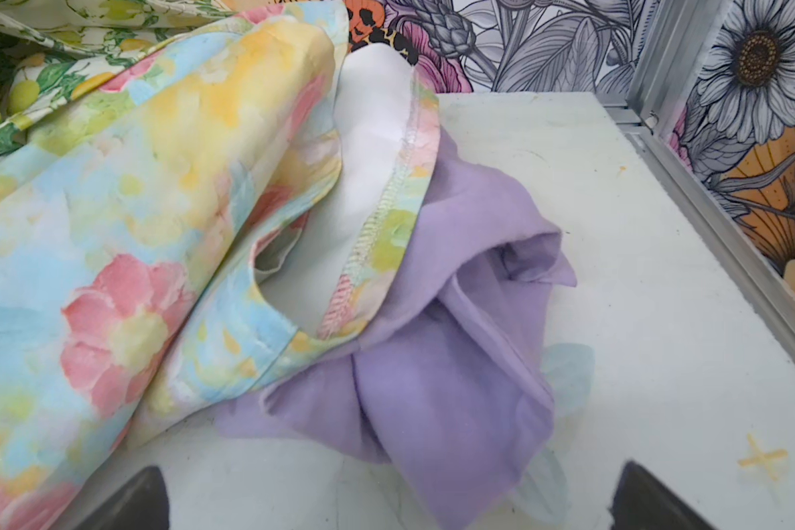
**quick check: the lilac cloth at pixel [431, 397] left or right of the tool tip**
right

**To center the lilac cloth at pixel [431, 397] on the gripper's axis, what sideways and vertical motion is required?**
right: 1.6cm, down: 3.1cm

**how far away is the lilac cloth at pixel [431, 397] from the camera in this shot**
roughly 15.7cm

